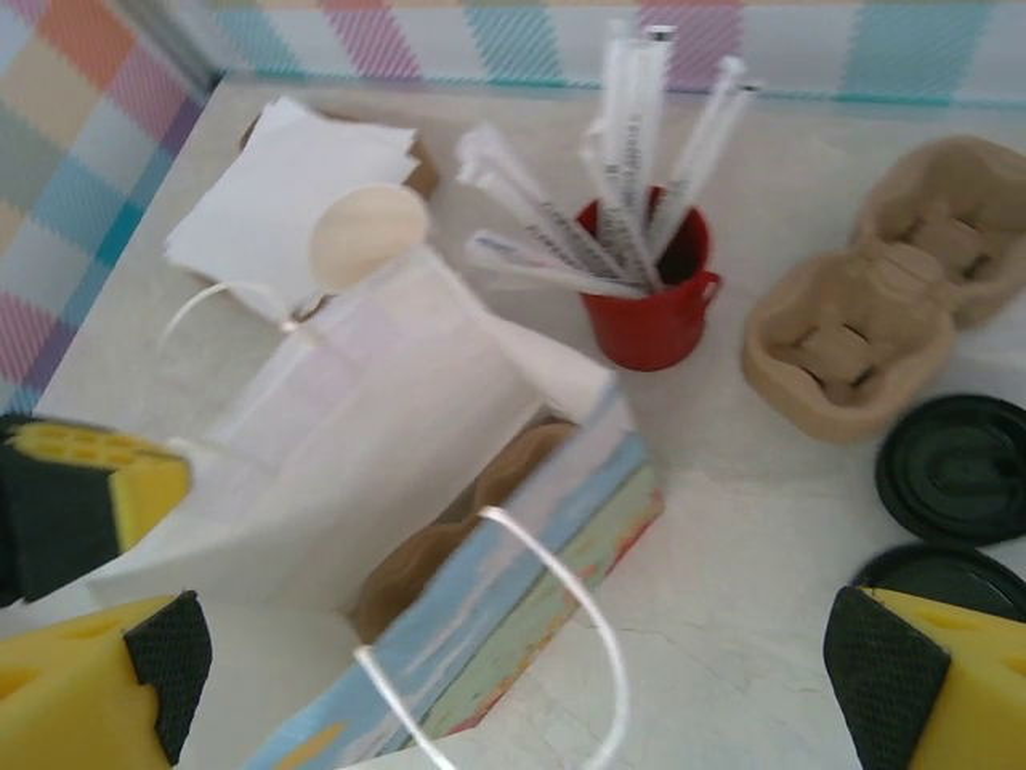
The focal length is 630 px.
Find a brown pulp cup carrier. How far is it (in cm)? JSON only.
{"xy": [860, 324], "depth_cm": 42.0}
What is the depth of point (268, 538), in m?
0.336
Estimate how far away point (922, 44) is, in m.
0.496
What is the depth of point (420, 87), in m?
0.719
